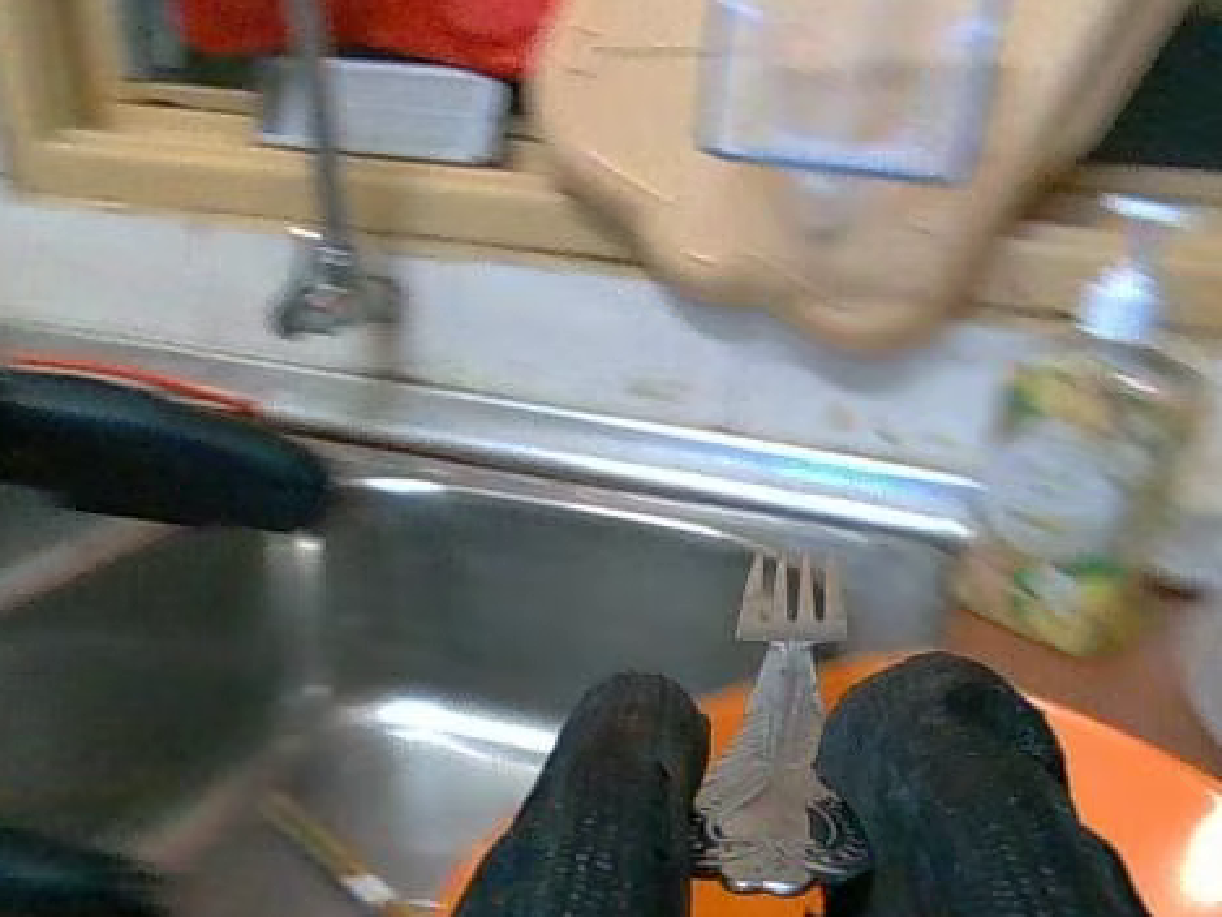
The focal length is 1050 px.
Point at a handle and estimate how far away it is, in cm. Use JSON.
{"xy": [110, 446], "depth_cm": 17.9}
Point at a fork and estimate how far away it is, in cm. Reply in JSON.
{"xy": [775, 832], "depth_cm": 9.2}
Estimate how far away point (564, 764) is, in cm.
8.2
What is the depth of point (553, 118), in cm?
55.5
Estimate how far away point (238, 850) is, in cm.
51.2
